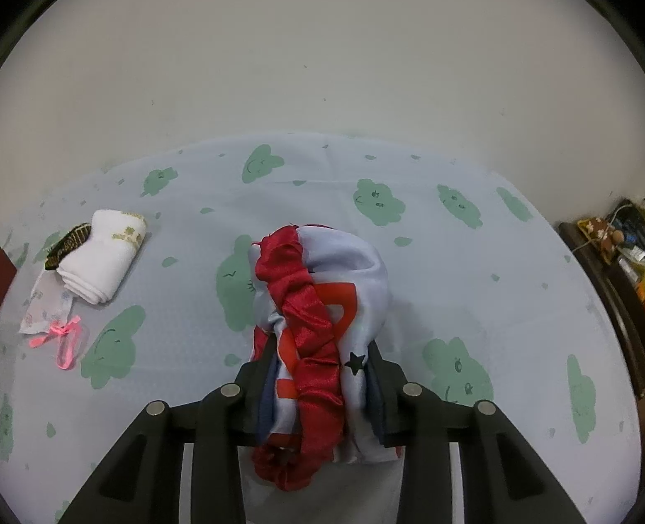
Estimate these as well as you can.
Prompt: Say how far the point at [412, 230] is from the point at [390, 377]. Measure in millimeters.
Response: Around 136mm.

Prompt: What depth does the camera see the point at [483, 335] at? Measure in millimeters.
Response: Around 128mm.

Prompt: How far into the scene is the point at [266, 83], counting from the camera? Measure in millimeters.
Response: Around 240mm.

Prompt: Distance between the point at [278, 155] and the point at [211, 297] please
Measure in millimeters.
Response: Around 182mm.

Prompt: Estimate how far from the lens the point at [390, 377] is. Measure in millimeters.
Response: Around 78mm.

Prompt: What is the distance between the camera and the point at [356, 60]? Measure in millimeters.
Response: Around 227mm.

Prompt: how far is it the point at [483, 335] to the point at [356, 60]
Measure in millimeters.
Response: Around 303mm.

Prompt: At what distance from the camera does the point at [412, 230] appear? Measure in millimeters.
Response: Around 188mm.

